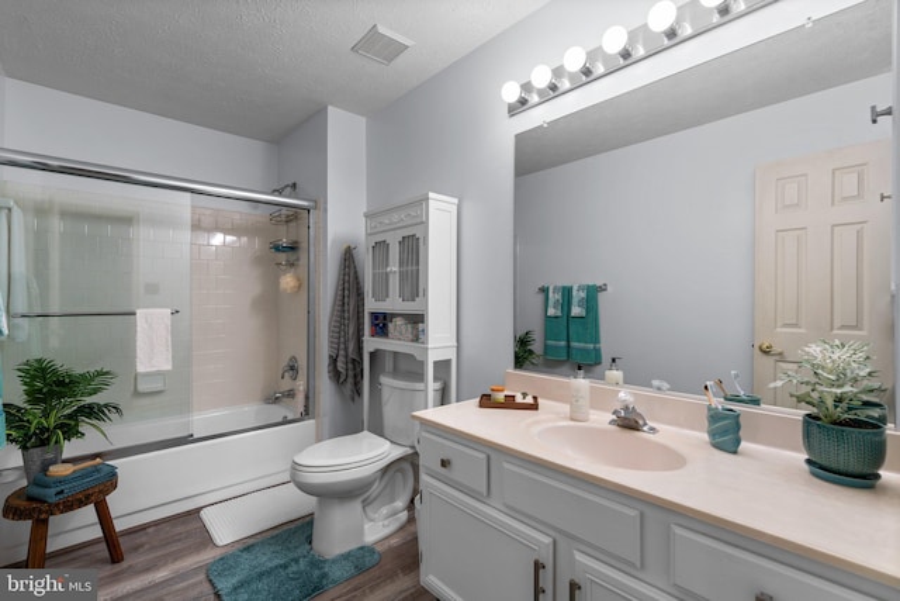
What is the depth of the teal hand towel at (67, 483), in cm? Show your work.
Edges: (26, 491), (117, 475)
Real size: about 37.0 cm
Size in pixels = sqrt((117 - 26)^2 + (491 - 475)^2) = 92 px
Focal length: about 410 px
Distance = focal length * real size / size in pixels = 410 * 37.0 / 92 = 164.9 cm
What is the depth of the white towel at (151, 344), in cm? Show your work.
Edges: (154, 308), (153, 372)
Real size: about 38.6 cm
Size in pixels = sqrt((154 - 153)^2 + (372 - 308)^2) = 64 px
Distance = focal length * real size / size in pixels = 410 * 38.6 / 64 = 247.3 cm
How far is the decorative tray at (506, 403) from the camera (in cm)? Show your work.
Edges: (478, 400), (539, 403)
Real size: about 23.4 cm
Size in pixels = sqrt((539 - 478)^2 + (403 - 400)^2) = 61 px
Distance = focal length * real size / size in pixels = 410 * 23.4 / 61 = 157.3 cm
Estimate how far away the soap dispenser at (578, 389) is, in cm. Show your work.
Edges: (579, 364), (579, 422)
Real size: about 20.0 cm
Size in pixels = 422 - 364 = 58 px
Distance = focal length * real size / size in pixels = 410 * 20.0 / 58 = 141.4 cm
